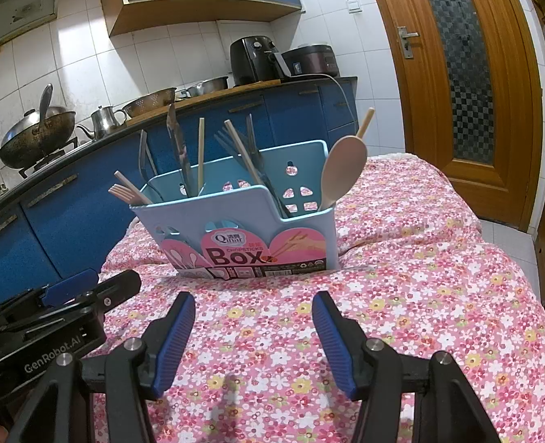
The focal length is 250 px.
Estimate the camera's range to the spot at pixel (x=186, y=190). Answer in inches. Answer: approx. 9.3 in
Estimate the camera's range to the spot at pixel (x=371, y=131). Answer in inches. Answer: approx. 54.8 in
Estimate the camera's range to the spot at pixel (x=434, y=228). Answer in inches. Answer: approx. 10.0 in
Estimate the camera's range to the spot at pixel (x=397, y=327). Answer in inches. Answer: approx. 6.1 in
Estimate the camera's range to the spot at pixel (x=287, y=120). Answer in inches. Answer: approx. 38.0 in
